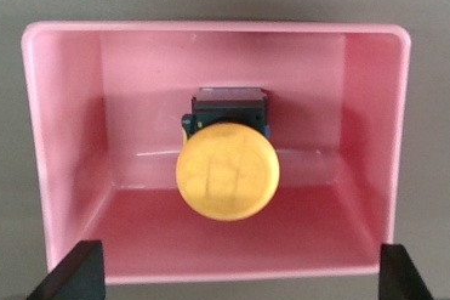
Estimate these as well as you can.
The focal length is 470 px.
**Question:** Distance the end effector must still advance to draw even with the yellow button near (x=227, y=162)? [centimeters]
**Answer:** 1.3 cm

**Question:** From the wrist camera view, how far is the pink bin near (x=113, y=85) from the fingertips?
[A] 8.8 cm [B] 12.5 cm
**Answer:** [B]

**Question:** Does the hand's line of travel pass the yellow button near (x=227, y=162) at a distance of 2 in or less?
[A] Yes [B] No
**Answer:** [A]

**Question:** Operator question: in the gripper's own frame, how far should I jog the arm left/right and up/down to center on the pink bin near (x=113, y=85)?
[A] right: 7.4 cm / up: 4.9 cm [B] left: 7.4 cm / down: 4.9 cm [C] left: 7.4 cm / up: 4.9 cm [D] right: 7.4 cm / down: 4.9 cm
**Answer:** [C]

